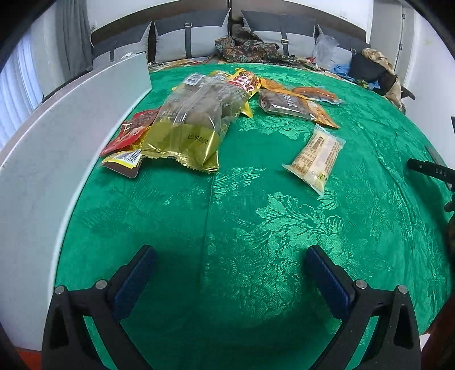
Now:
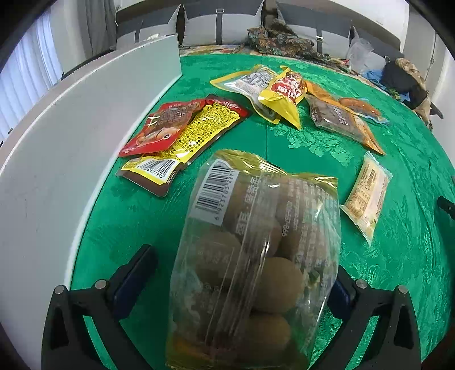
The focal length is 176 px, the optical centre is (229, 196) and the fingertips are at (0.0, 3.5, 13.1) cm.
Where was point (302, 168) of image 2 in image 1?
[249, 145]
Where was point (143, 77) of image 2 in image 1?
[116, 92]
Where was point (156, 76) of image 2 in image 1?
[128, 90]
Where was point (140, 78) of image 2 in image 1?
[114, 92]
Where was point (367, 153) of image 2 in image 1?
[316, 126]
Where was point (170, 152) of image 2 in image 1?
[139, 145]
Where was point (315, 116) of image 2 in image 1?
[264, 104]
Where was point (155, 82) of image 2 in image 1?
[127, 95]
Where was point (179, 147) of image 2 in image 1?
[145, 140]
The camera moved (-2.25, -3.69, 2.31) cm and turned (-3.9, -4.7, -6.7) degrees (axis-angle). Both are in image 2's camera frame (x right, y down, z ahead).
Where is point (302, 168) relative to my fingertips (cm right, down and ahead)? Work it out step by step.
Same point in image 1: (249, 145)
Lens distortion: small
Without the rotation = (249, 145) rotated by (3.9, 4.7, 6.7) degrees = (271, 135)
Shift in y = 135 − 168 = -33 px
Pixels from centre = 135 − 196 = -61 px
Depth = (focal length × move down − pixels from centre × move ahead) / shift = (176 × (-3.69) − (-61) × 2.31) / (-33) = (-649.44 − (-140.91)) / (-33) = -508.53 / (-33) = 15.4 cm
Right of the camera ≈ 6.8 cm
Down from the camera ≈ -2.6 cm
From the fingertips = (right, down, depth) − fingertips = (6.8, -2.6, 15.4) − (0.0, 3.5, 13.1) = (6.8, -6.1, 2.3) cm
Would closing now pinch that exact spot? no
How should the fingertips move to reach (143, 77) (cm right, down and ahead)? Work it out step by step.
Same point in image 1: (116, 92)
Lens distortion: too large to triangulate
Depth by eye ≈ 17.0 cm
Right of the camera ≈ -11.3 cm
Down from the camera ≈ -15.5 cm
From the fingertips = (right, down, depth) − fingertips = (-11.3, -15.5, 17.0) − (0.0, 3.5, 13.1) = (-11.3, -19.0, 3.9) cm
Would closing now pinch that exact spot? no
